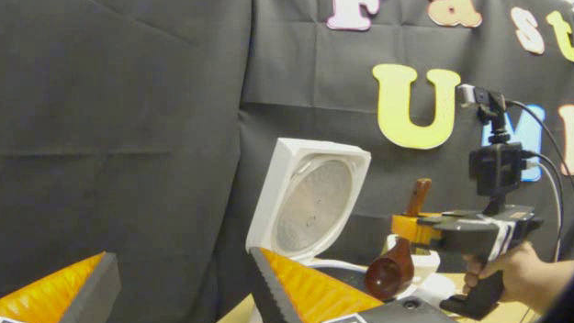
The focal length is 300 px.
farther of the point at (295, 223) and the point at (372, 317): the point at (295, 223)
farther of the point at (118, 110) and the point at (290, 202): the point at (118, 110)
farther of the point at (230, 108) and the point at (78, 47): the point at (230, 108)
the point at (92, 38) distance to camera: 0.51 meters
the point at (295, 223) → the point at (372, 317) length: 0.46 meters
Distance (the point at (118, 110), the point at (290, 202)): 0.50 meters
